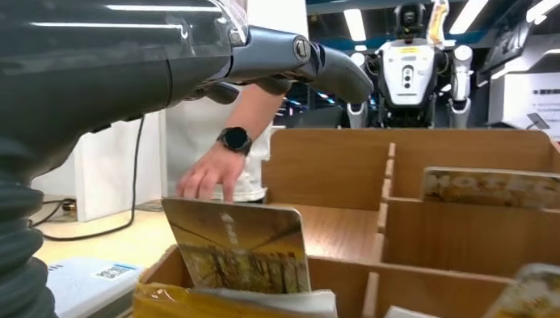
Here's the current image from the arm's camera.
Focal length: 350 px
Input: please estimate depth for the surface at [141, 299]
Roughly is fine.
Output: 15 centimetres
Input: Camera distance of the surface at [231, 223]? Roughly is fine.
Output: 13 centimetres
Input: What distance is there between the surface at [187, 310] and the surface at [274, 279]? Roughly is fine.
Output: 4 centimetres
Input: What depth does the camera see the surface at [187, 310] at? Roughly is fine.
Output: 14 centimetres
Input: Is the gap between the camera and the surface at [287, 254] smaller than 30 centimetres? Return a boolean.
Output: True
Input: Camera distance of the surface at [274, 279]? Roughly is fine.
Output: 14 centimetres
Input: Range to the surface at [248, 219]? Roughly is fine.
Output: 13 centimetres
